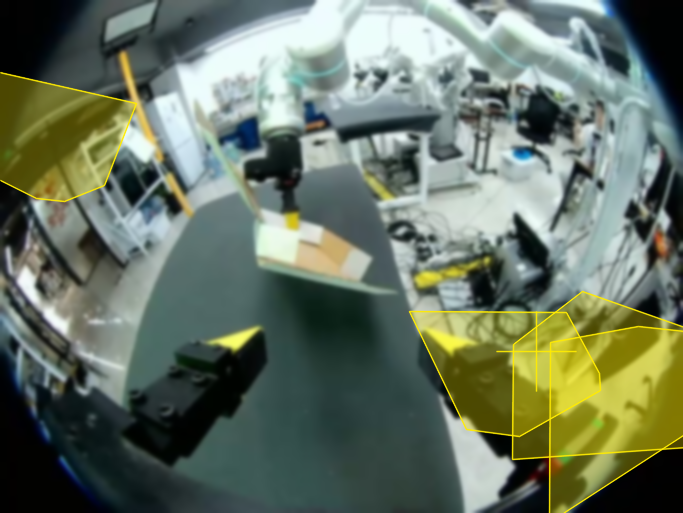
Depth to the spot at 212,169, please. 3.20 m
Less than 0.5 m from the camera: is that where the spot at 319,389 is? Yep
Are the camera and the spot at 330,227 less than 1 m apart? Yep
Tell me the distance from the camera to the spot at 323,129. 3.84 m
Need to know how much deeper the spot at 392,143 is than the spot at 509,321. 1.52 m
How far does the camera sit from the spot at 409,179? 1.87 m
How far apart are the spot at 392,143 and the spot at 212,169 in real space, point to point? 2.91 m
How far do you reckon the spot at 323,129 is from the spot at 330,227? 4.01 m
